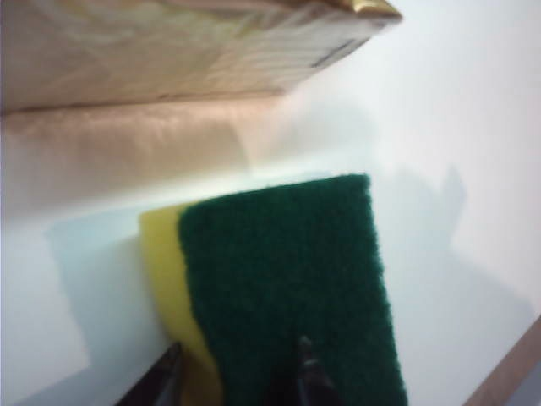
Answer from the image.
- distance camera to pixel (369,82): 175 millimeters.
- pixel (492,95)/pixel (25,289) farther from lens: Pixel (492,95).
- distance from pixel (109,233) to pixel (369,82): 129 millimeters.
- pixel (81,362) to pixel (258,220) straight line: 57 millimeters.
- pixel (258,220) z-depth: 96 millimeters.
- dist pixel (195,127) to pixel (492,95): 211 millimeters.
- camera-to-pixel (109,233) distance: 103 millimeters.
